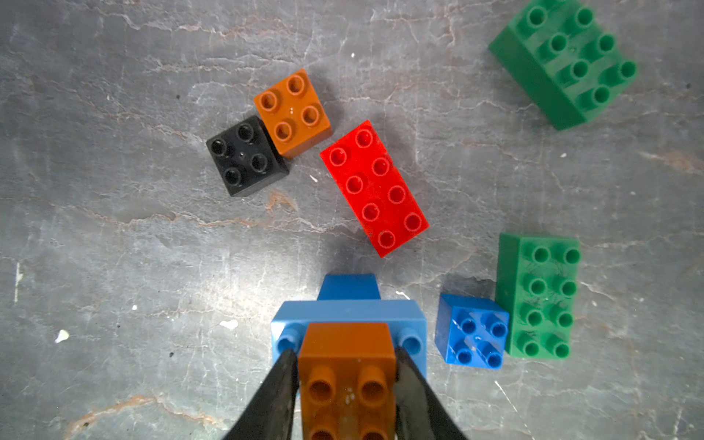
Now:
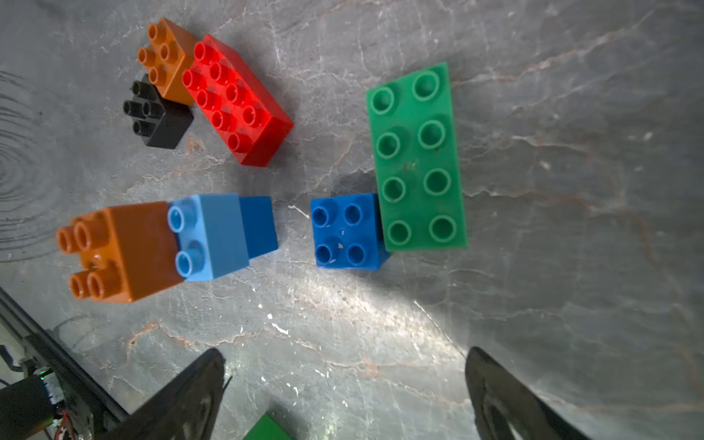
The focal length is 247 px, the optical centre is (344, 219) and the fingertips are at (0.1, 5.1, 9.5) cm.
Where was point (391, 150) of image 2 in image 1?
[540, 291]
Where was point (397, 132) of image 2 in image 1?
[546, 280]
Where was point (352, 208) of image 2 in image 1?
[501, 326]
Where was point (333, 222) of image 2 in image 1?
[477, 332]
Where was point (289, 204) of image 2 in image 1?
[397, 289]
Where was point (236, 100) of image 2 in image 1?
[401, 203]
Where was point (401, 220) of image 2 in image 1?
[536, 341]
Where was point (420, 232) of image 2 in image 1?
[545, 351]
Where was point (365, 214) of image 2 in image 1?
[507, 331]
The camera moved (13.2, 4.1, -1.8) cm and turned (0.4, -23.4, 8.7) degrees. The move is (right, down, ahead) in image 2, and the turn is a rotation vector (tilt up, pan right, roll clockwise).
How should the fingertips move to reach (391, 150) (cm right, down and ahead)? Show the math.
Same point in image 1: (540, 291)
Lens distortion: small
With the camera's turn undone = (540, 291) rotated by (-0.4, 23.4, -8.7) degrees = (826, 280)
Parallax in x = 826 - 391 = 435 px
Pixels from centre = 826 - 344 = 482 px
Depth = (focal length * move right - pixels from centre * move ahead) / parallax = (247 * 13.2 - 482 * (-1.8)) / 435 = (3260.4 - (-867.6)) / 435 = 4128 / 435 = 9.5 cm
Right of the camera: about 1.8 cm
Down from the camera: about -2.5 cm
From the fingertips = (right, down, depth) - fingertips = (1.8, -2.5, 9.5) - (0.1, 5.1, 9.5) = (1.7, -7.6, 0.0) cm
Between the fingers? no
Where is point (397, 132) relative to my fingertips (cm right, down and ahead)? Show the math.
Same point in image 1: (546, 280)
Lens distortion: small
With the camera's turn undone = (546, 280) rotated by (-0.4, 23.4, -8.7) degrees = (839, 261)
Parallax in x = 839 - 397 = 442 px
Pixels from centre = 839 - 344 = 495 px
Depth = (focal length * move right - pixels from centre * move ahead) / parallax = (247 * 13.2 - 495 * (-1.8)) / 442 = (3260.4 - (-891)) / 442 = 4151.4 / 442 = 9.4 cm
Right of the camera: about 2.0 cm
Down from the camera: about -3.1 cm
From the fingertips = (right, down, depth) - fingertips = (2.0, -3.1, 9.4) - (0.1, 5.1, 9.5) = (1.9, -8.2, -0.1) cm
Between the fingers? no
